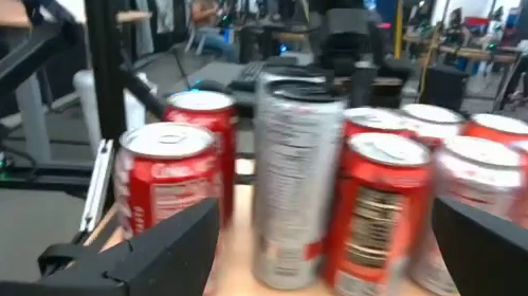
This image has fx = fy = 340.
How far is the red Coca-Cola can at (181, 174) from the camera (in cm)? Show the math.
True size: about 6.2 cm
Edges: (114, 184), (219, 169)
Apparent size = sqrt((219 - 114)^2 + (184 - 169)^2) = 106 px
Distance from the camera = focal length * true size / apparent size = 340 * 6.2 / 106 = 19.9 cm
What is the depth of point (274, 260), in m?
0.26
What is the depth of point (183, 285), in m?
0.08
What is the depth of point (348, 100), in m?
0.44
